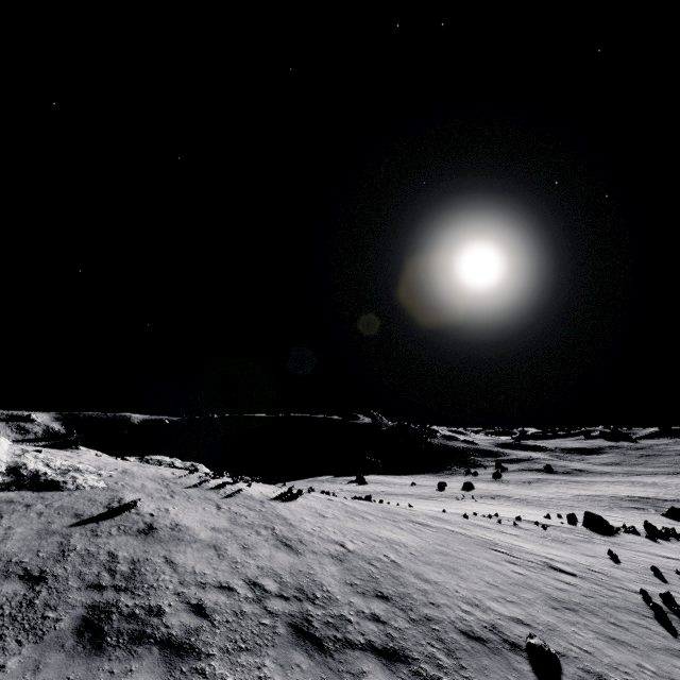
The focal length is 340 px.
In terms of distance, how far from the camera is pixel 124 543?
377 inches

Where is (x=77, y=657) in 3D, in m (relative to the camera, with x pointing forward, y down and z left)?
(5.81, 5.42, 4.50)

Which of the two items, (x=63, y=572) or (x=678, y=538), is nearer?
(x=63, y=572)

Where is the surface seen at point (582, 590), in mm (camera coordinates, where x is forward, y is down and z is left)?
(11867, 8734, -8474)

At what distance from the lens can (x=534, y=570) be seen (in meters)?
13.1

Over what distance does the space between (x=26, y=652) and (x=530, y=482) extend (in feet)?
229

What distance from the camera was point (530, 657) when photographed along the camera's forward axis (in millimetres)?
7828

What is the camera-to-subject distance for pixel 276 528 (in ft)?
41.1

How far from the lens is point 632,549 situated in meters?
19.0

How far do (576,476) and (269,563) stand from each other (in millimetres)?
83431

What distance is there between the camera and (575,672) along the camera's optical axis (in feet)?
24.8

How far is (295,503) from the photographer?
54.7 ft

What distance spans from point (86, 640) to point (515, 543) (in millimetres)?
17531

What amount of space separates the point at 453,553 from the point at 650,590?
736cm

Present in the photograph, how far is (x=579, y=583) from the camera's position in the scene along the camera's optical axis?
40.8 ft

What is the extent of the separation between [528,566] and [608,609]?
111 inches

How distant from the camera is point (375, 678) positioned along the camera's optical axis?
648 cm

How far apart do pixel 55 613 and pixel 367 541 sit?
9436mm

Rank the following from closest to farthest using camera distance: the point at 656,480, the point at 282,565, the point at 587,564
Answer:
1. the point at 282,565
2. the point at 587,564
3. the point at 656,480

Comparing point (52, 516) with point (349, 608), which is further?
point (52, 516)

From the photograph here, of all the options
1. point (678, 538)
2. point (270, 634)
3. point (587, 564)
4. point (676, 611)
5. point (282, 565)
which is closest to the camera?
point (270, 634)

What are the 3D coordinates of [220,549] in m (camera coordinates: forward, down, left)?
(10.21, 6.30, 3.59)

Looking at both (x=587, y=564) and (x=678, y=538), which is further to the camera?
(x=678, y=538)
